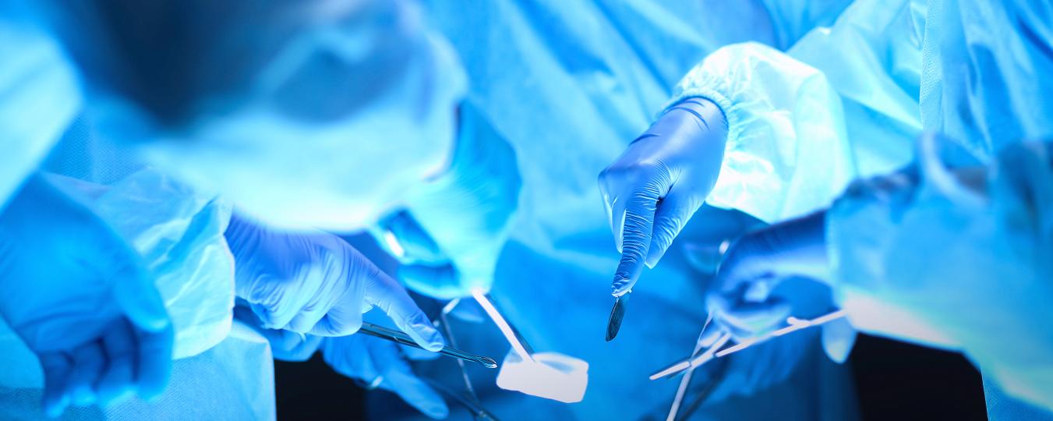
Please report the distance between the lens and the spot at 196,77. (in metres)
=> 0.303 metres
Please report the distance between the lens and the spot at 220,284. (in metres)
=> 0.488 metres
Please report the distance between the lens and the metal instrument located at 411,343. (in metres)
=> 0.566 metres
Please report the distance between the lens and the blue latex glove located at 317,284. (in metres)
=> 0.512 metres
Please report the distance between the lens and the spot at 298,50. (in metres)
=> 0.307 metres
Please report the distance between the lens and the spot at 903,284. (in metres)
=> 0.349 metres
